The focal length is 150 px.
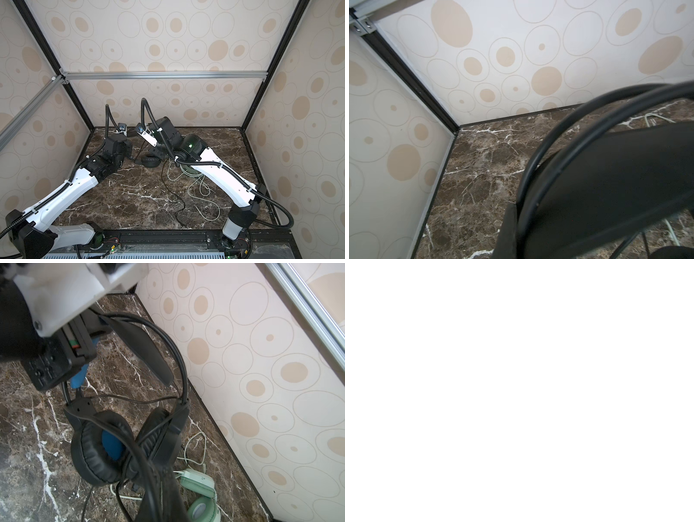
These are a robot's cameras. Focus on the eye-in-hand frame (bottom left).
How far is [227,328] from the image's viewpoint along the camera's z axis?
504 mm

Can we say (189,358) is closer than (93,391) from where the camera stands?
No

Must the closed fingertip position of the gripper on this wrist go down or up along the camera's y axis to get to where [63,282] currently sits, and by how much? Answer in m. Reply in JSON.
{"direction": "up", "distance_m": 0.113}

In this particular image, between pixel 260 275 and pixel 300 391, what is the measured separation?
319mm

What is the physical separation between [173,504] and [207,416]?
607mm

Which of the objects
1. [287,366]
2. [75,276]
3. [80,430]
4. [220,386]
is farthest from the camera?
[220,386]

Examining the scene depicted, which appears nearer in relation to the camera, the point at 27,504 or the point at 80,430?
the point at 80,430

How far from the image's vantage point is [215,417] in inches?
26.91

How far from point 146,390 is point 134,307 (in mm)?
386

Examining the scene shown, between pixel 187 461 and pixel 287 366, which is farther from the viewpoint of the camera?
pixel 187 461

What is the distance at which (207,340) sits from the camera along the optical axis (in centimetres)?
56.7

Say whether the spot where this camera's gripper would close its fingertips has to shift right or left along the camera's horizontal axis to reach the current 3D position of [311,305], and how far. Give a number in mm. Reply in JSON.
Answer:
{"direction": "right", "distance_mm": 310}

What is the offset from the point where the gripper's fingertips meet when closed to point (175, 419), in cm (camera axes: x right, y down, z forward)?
(1.2, -1.7, 9.2)

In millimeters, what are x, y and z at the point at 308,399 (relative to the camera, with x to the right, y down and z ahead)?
(380, 19, 438)

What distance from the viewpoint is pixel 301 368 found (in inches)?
16.56

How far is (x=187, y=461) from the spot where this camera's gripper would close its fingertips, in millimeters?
465

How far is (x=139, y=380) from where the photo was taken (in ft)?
1.740

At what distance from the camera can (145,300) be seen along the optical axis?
0.691 m

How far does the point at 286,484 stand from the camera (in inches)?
22.75

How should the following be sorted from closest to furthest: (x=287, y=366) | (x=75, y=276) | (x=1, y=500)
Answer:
1. (x=75, y=276)
2. (x=1, y=500)
3. (x=287, y=366)

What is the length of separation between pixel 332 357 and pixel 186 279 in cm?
47.5

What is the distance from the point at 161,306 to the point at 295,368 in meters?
0.537

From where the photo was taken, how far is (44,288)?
86 millimetres

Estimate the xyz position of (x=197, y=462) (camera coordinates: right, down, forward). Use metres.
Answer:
(0.088, 0.238, 0.542)

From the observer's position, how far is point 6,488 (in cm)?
27.8

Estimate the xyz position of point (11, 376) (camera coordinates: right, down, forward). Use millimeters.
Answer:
(-411, -38, 339)

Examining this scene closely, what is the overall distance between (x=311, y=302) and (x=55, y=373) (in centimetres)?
48.8
